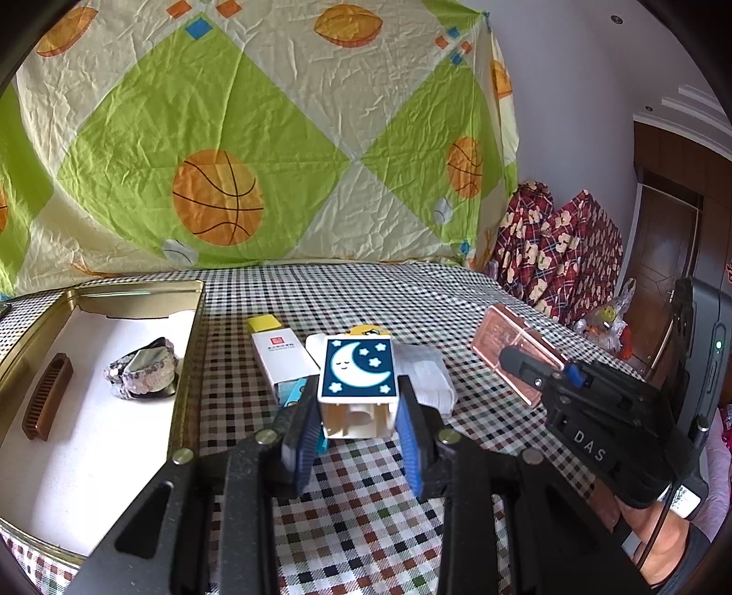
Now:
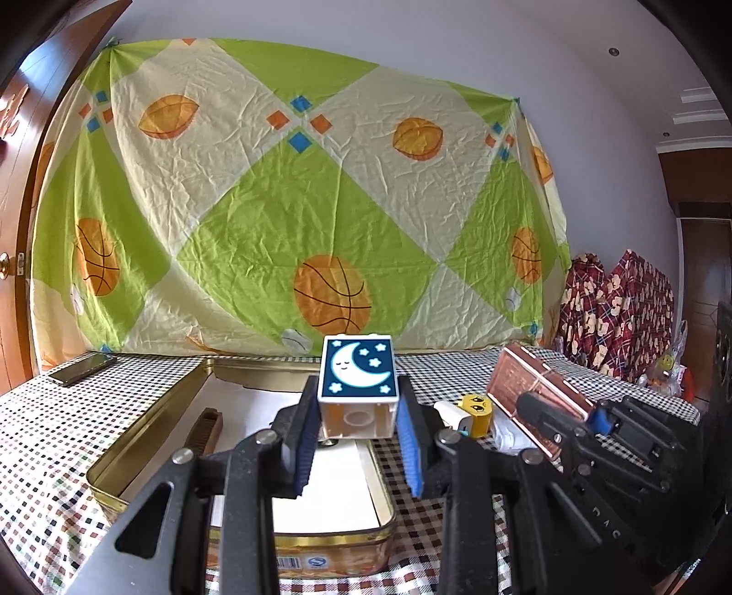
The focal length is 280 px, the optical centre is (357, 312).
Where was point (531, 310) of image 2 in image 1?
[464, 226]
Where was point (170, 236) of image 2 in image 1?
[50, 156]
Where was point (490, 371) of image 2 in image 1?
[405, 291]
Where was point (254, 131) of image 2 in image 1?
[149, 24]
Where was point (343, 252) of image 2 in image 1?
[232, 145]
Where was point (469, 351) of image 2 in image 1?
[384, 264]
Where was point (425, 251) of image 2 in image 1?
[336, 145]
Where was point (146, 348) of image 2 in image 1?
[34, 286]
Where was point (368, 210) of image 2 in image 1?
[269, 97]
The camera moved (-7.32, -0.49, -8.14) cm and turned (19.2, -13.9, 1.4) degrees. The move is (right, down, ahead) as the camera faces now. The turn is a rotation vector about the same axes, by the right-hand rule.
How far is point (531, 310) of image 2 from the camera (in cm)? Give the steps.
In image 1: (464, 226)
Lens distortion: too large to triangulate
Depth by eye ~ 67.8 cm
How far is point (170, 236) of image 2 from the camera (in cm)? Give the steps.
In image 1: (50, 156)
Lens distortion: too large to triangulate
Depth by eye ~ 42.6 cm
